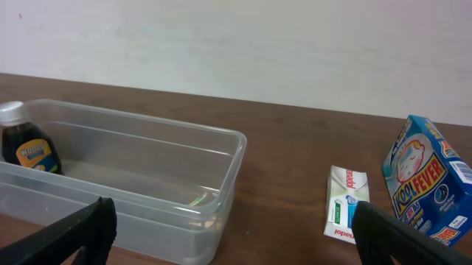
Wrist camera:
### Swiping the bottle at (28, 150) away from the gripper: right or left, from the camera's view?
left

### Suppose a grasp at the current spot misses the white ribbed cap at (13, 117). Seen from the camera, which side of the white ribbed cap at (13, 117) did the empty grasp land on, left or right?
right

